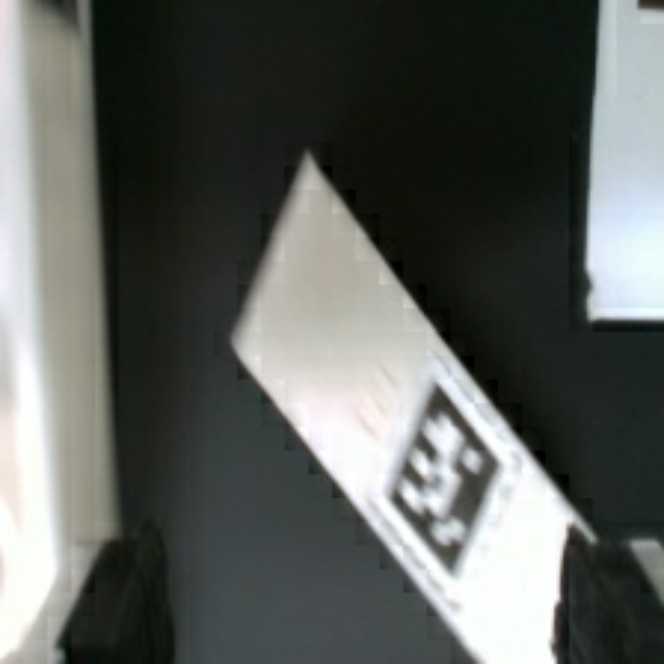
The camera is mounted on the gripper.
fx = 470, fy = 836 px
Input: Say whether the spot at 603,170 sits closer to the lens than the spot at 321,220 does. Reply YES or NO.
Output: NO
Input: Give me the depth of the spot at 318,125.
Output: about 13.3 centimeters
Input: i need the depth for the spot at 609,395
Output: about 14.0 centimeters
